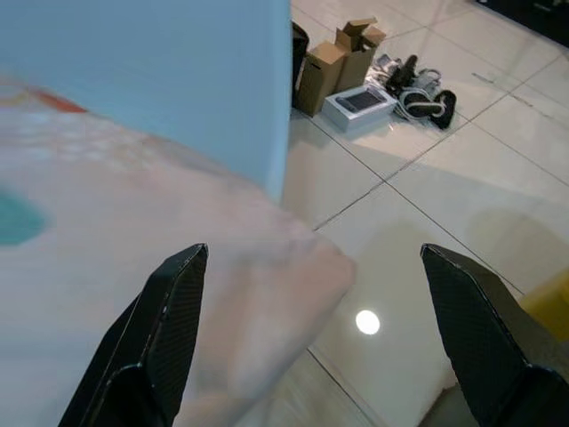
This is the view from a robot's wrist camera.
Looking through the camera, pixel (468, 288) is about 8 centimeters away.
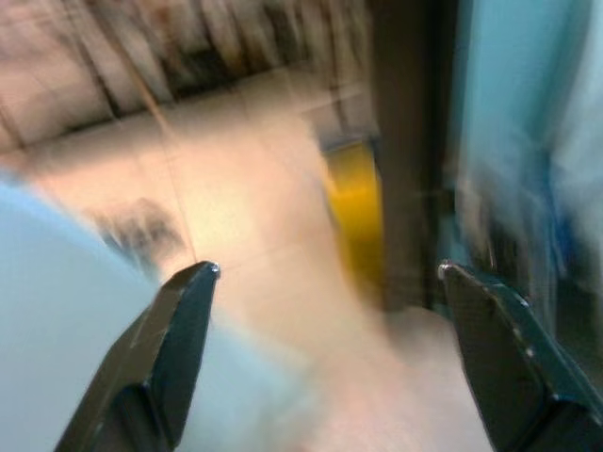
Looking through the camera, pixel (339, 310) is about 101 centimeters away.
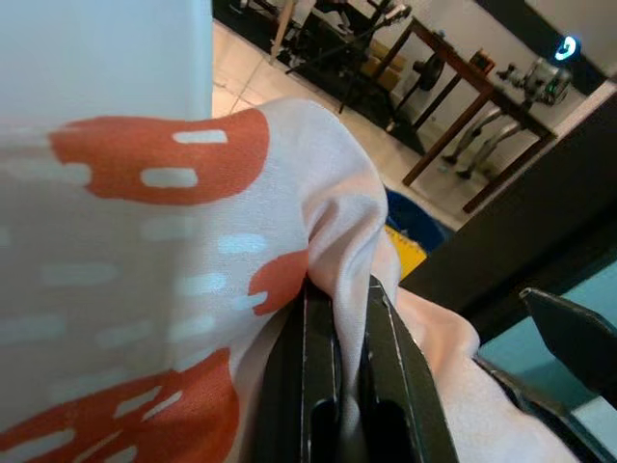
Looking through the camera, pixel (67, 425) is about 7 centimeters away.
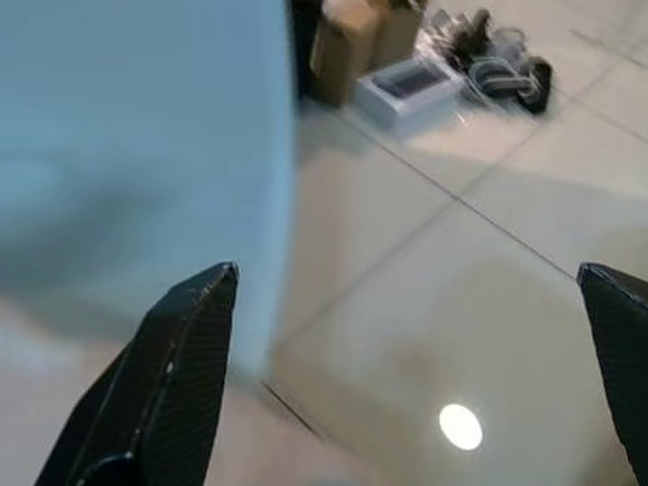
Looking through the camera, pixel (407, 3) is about 105 centimeters away.
